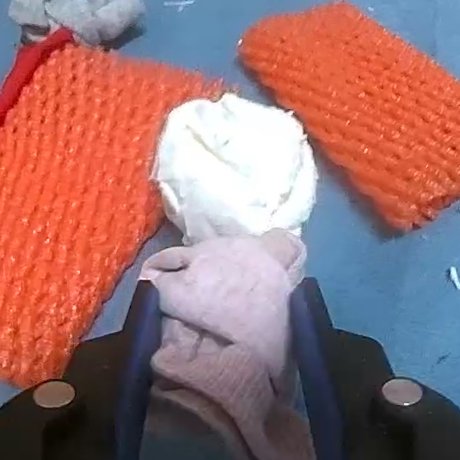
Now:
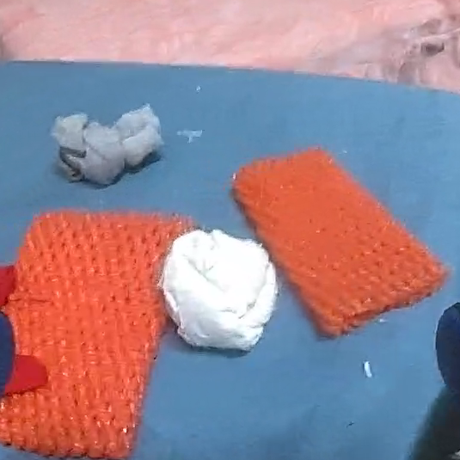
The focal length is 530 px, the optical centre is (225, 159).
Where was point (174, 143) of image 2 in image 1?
[161, 14]
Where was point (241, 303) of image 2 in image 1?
[272, 194]
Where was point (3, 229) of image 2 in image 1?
out of view
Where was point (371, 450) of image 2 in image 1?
out of view
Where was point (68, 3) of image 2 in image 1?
out of view
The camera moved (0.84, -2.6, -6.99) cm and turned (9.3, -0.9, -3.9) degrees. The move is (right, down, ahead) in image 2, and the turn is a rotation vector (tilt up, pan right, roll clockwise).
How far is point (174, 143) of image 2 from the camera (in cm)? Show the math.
Same point in image 1: (161, 14)
Lens distortion: too large to triangulate
Depth ≈ 39.1 cm
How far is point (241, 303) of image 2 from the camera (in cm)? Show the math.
Same point in image 1: (272, 194)
Lens distortion: small
Corrected for the turn = (272, 194) rotated by (-9.3, 0.9, 3.9) degrees = (276, 286)
Parallax in x = 276 − 241 = 35 px
Pixels from centre = 276 − 225 = 51 px
Depth = (focal length × move right − pixels from centre × move ahead) / parallax = (530 × 0.84 − 51 × (-6.99)) / 35 = (445.2 − (-356.49)) / 35 = 801.69 / 35 = 22.9 cm
